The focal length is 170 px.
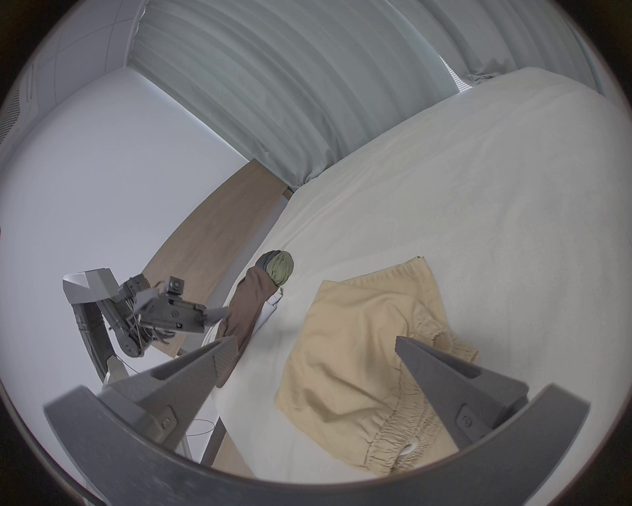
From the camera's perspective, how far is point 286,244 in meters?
0.729

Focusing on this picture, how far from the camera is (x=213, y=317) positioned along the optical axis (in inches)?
9.34

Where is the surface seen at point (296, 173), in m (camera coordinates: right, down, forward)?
(-0.155, -0.675, 1.345)

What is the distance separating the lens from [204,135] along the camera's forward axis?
110.6 cm

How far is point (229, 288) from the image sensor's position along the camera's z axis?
96.4cm

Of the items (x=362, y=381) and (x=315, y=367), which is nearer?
(x=362, y=381)

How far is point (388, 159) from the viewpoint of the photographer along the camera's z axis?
566mm

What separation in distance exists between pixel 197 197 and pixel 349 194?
1.023 m

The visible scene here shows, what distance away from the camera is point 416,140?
50.5 centimetres

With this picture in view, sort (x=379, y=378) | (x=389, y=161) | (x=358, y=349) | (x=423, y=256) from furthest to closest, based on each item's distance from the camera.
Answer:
(x=389, y=161)
(x=423, y=256)
(x=358, y=349)
(x=379, y=378)

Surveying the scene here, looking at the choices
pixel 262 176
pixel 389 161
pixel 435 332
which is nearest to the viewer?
pixel 435 332

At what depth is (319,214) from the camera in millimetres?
687

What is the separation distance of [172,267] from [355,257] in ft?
3.211

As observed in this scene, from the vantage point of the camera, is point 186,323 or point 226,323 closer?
point 186,323

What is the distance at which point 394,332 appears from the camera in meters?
0.181

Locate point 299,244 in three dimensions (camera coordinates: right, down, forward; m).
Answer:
(-0.061, -0.036, 0.643)

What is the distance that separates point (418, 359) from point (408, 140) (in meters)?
0.772

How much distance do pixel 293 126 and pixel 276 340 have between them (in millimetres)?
1292

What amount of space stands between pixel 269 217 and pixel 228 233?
0.348m

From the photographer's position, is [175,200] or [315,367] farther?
[175,200]

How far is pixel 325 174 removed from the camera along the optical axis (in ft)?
3.731

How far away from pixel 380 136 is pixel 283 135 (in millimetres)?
693

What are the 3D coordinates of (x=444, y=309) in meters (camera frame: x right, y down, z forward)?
(0.160, 0.068, 0.173)
